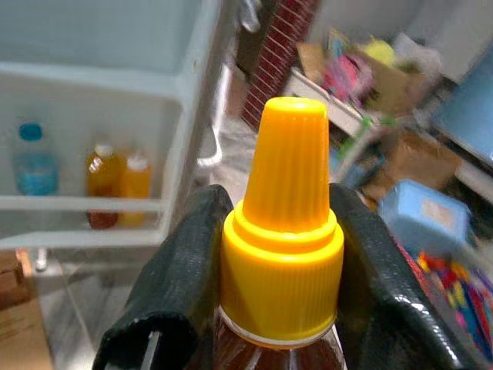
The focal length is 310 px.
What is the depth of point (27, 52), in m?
0.399
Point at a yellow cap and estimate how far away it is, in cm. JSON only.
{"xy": [281, 252], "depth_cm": 6.3}
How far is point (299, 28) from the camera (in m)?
1.338
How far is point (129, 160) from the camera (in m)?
0.547
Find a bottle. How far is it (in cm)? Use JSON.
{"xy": [135, 176], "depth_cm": 56.1}
